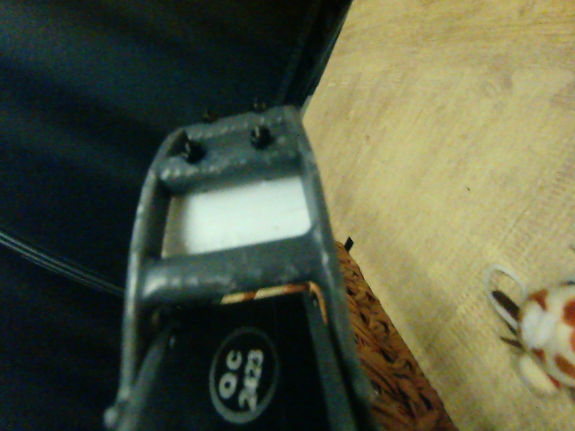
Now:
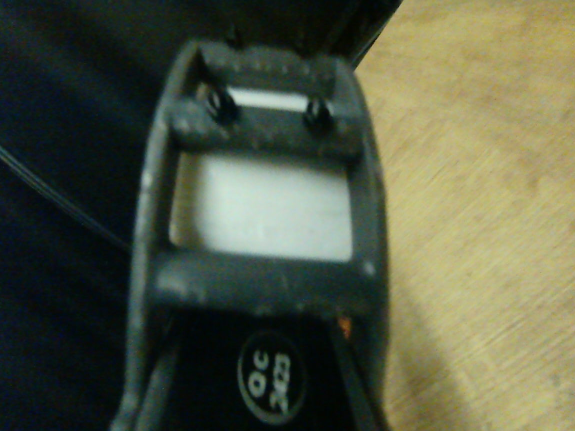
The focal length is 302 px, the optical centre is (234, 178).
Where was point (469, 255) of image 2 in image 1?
[464, 171]
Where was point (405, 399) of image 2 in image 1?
[434, 335]
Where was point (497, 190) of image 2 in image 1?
[476, 102]
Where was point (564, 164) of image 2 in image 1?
[531, 52]
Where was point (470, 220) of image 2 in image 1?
[458, 140]
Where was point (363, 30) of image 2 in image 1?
[331, 22]
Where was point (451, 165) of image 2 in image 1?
[430, 100]
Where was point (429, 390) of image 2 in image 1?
[455, 316]
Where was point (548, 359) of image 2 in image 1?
[566, 234]
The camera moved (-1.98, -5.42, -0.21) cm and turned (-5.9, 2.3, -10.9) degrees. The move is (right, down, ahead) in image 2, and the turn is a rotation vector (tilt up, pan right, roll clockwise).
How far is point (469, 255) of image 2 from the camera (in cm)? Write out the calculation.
In image 1: (464, 171)
Lens distortion: too large to triangulate
Estimated depth ≈ 22.1 cm
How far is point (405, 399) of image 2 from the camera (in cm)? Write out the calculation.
In image 1: (434, 335)
Lens distortion: too large to triangulate
Estimated depth ≈ 21.3 cm
